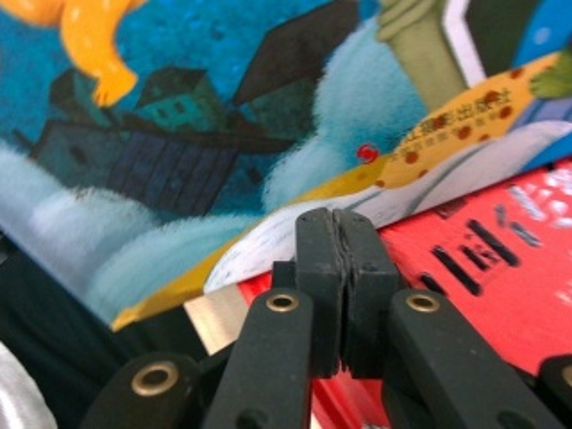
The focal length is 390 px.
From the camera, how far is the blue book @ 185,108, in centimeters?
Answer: Looks like 11.3 cm.
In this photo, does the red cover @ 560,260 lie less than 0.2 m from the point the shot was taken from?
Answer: yes
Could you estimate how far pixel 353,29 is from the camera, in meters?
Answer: Roughly 0.110 m from the viewpoint.
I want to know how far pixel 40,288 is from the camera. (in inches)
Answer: Its depth is about 11.1 in.
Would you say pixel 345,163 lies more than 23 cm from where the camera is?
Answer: no
